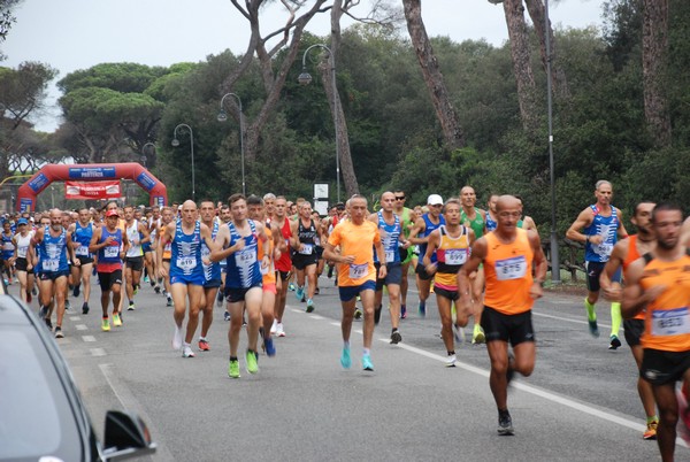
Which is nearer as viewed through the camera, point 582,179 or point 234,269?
point 234,269

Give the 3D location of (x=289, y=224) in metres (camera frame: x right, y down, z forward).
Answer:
(-0.84, -0.10, 18.38)

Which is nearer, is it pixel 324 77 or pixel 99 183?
pixel 324 77

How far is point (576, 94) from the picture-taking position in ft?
104

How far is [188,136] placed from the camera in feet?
256

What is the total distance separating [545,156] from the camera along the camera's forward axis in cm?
3148

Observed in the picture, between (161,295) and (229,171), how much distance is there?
3698 cm

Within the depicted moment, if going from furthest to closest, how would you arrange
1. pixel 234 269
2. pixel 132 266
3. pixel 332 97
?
pixel 332 97, pixel 132 266, pixel 234 269

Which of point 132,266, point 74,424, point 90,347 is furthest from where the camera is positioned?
point 132,266

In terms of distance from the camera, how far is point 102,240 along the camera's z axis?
19.5 m

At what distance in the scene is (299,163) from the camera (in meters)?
64.1

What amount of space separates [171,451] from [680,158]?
19.9 m

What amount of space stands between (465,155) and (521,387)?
3254 centimetres

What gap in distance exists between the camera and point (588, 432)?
877cm

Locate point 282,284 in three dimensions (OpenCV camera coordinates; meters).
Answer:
(-0.88, 0.75, 17.12)

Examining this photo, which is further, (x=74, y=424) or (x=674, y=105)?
(x=674, y=105)

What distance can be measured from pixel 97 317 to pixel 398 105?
5343 centimetres

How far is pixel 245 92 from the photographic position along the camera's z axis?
73.9 m

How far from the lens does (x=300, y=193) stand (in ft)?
220

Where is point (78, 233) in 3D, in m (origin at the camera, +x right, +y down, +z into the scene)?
(-4.71, 0.05, 21.59)

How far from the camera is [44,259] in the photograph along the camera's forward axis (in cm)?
1809

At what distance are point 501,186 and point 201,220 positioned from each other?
18.6 meters

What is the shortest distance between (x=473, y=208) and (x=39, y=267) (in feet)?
22.7
